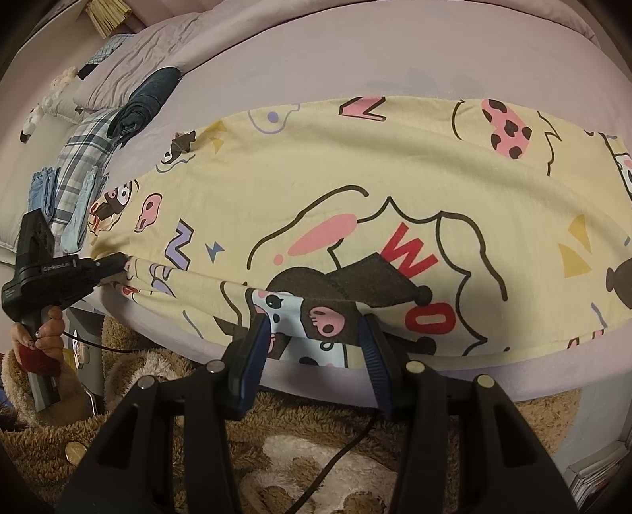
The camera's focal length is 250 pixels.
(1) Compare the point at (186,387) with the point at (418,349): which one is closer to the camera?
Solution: the point at (186,387)
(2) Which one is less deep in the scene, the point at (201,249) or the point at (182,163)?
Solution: the point at (201,249)
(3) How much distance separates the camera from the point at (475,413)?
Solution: 5.6 cm
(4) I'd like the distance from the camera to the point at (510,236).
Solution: 10.1 cm
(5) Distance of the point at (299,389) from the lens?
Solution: 13.1 cm
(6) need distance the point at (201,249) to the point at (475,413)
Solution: 19.8 cm
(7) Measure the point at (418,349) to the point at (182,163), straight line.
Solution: 29.1 cm
